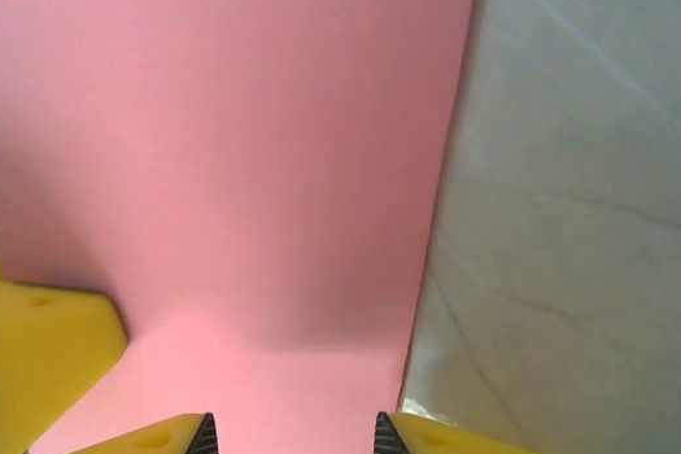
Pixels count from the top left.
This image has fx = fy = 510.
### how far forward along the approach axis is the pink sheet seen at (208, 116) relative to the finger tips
2.0cm

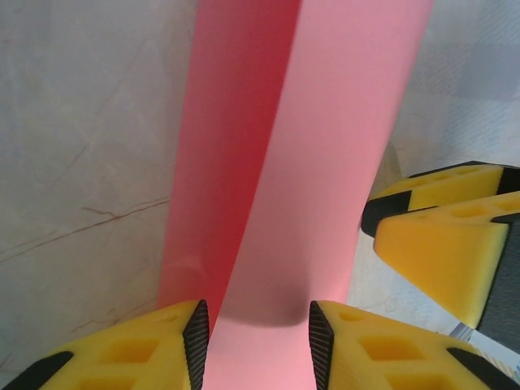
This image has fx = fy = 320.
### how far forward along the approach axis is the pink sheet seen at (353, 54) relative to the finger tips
4.9cm

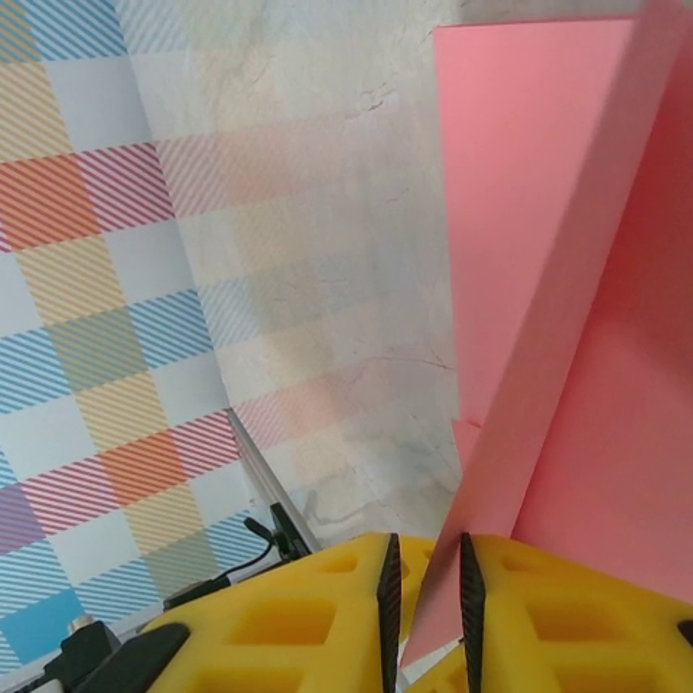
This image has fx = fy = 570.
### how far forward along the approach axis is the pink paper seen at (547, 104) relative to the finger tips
5.0cm

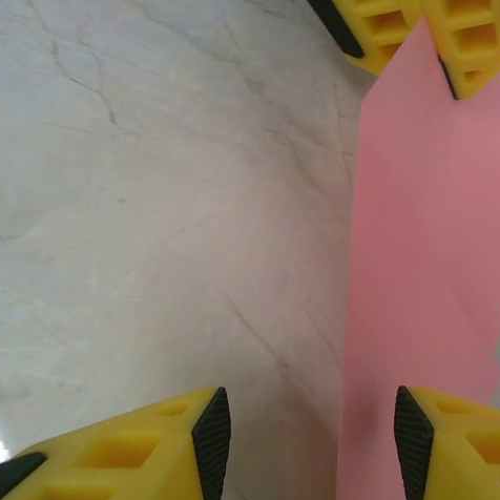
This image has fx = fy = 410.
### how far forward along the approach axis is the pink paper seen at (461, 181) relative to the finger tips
7.2cm

